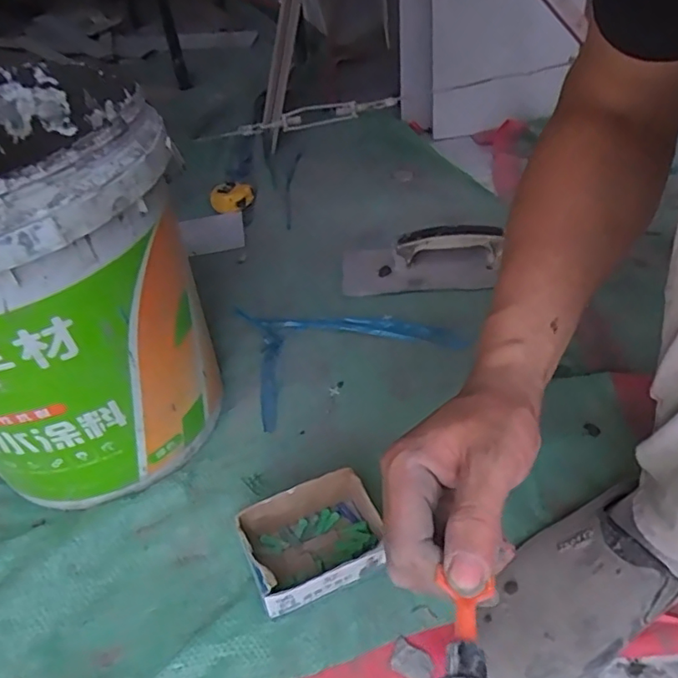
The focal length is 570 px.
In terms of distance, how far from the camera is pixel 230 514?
0.574 metres

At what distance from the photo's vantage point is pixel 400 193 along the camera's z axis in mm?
1085

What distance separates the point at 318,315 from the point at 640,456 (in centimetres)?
46.6

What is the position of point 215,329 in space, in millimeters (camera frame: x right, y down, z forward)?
(-166, -13, 768)

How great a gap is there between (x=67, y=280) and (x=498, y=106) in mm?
1147

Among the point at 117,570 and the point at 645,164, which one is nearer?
the point at 645,164

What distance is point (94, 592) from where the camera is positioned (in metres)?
0.539

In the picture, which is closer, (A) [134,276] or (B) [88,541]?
(A) [134,276]

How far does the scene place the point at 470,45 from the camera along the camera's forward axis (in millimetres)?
1220

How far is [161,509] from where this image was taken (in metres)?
0.587

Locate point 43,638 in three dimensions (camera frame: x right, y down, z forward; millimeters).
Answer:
(-264, 268, 510)

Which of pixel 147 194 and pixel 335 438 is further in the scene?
pixel 335 438

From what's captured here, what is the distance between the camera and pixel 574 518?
1.635 ft

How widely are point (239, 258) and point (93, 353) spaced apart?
18.00 inches

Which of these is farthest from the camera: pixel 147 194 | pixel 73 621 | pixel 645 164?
pixel 73 621

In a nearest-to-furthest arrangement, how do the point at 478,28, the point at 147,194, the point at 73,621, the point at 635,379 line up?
1. the point at 147,194
2. the point at 73,621
3. the point at 635,379
4. the point at 478,28

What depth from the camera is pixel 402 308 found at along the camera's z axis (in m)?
0.802

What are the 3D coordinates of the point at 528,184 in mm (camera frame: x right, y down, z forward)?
(141, -115, 422)

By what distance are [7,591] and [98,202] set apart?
1.247 ft

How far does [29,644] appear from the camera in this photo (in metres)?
0.506

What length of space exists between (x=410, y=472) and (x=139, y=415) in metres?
0.330

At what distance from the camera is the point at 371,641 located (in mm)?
486

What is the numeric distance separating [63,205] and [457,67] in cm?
105.2
